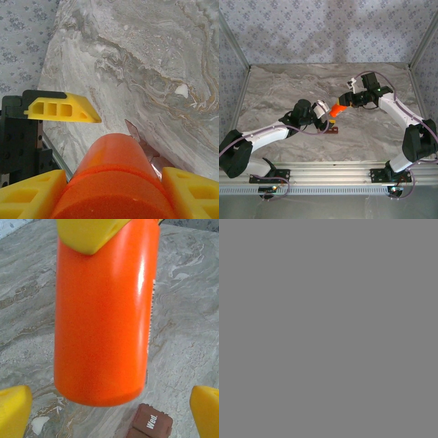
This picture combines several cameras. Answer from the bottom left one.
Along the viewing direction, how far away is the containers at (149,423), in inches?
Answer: Around 7.5 inches.
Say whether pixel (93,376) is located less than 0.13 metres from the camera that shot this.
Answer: yes
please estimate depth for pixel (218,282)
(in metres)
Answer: I'd say 0.358 metres.
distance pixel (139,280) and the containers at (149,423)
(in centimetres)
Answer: The distance is about 17.0 centimetres.
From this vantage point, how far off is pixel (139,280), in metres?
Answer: 0.077 metres or so.
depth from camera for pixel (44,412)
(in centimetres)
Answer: Looks like 22.3 centimetres.
